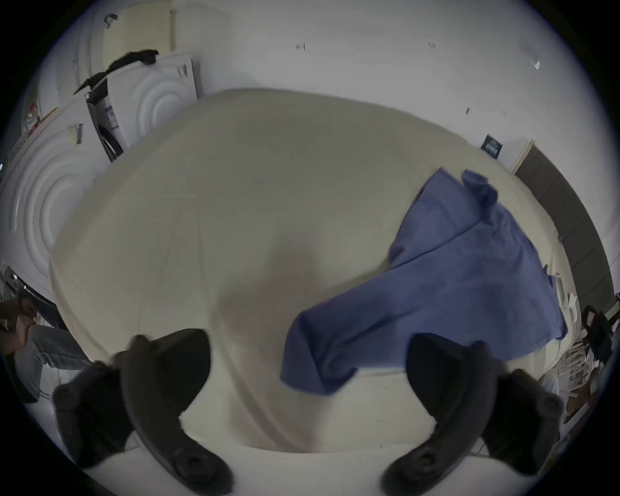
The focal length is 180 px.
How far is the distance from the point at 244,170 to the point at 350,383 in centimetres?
31.8

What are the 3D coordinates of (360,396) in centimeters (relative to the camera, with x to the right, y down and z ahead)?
(4.5, 13.2, 12.5)

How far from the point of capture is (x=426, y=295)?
0.544 ft

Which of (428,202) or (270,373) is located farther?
(428,202)

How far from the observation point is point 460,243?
210 mm

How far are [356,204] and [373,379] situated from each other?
212 millimetres

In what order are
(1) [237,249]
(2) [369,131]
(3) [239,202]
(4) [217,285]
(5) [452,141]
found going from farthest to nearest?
(5) [452,141], (2) [369,131], (3) [239,202], (1) [237,249], (4) [217,285]

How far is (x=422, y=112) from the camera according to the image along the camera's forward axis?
705mm

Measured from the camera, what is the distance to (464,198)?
0.918 feet

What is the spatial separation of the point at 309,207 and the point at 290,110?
42.7 centimetres

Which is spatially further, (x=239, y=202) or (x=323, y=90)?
(x=323, y=90)

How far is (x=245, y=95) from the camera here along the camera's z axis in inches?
22.95

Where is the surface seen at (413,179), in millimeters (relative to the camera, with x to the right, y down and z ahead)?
(195, -132, 297)

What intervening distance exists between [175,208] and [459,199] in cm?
49.7

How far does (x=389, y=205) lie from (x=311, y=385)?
24.4 cm

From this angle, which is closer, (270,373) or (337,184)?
(270,373)

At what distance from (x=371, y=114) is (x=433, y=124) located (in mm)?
491

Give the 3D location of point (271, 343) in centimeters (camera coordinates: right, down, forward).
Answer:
(-3.5, 8.4, 14.7)

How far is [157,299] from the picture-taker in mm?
154

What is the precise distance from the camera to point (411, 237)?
21.2 cm

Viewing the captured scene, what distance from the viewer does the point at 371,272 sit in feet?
0.625

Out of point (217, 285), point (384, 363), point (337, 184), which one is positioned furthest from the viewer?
point (337, 184)

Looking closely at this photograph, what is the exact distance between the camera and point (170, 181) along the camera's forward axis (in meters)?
0.254
